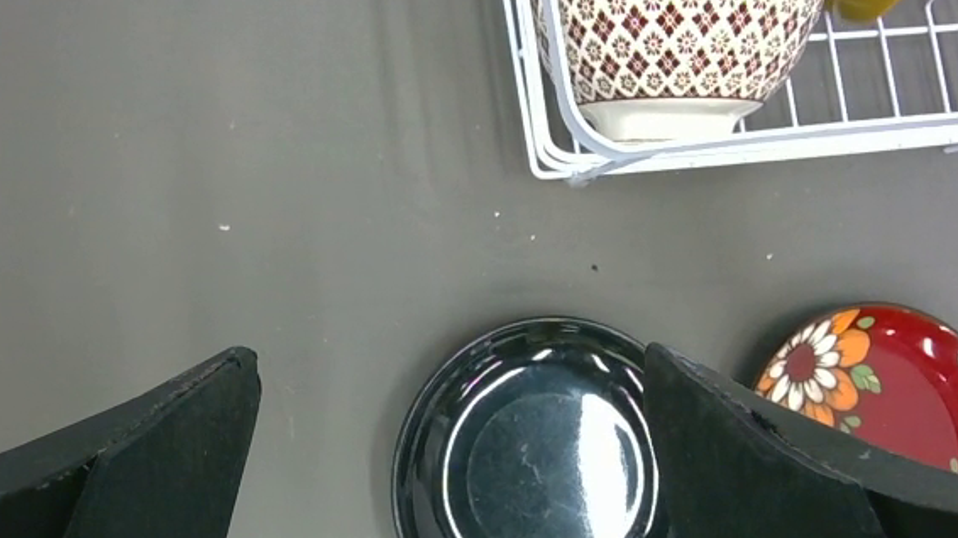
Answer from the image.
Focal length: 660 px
Turned upside down by a half turn, would the image show the red floral plate @ (880, 373) in its left half?
yes

The dish rack @ (896, 56) would vanish from the frame earliest under a pan in which direction, left or right?
left

If a pan meant to centre the dish rack @ (896, 56) went the right way but far too far, which edge of the view would the dish rack @ (896, 56) drift toward, right or left?
left

A person stands in front of the camera, facing it. Which of their hands, right or left, is farther from the red floral plate @ (880, 373)?
right

